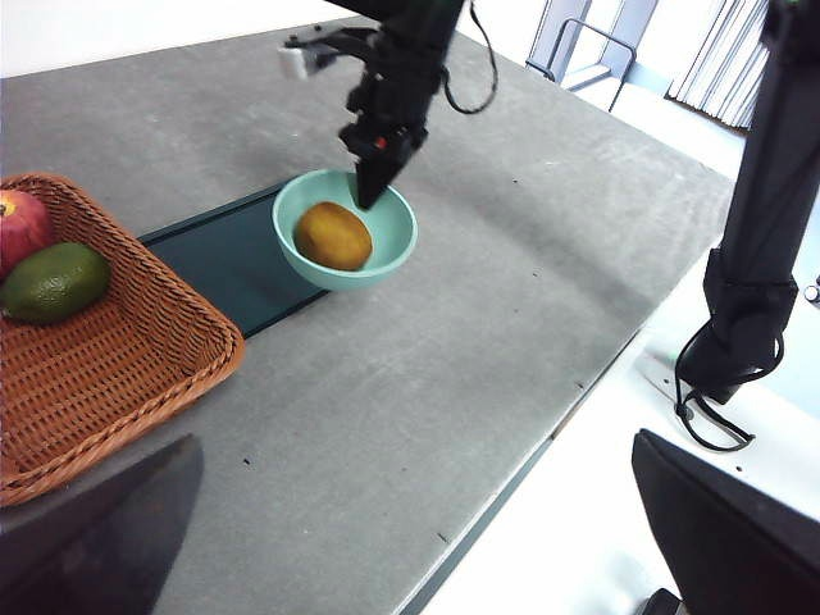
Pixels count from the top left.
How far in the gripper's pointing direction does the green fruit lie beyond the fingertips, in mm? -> Along the gripper's pointing direction, the green fruit lies ahead of the fingertips by 333mm.
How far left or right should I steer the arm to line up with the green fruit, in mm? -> Compared with the fingertips, the green fruit sits off to the side by 280mm left.
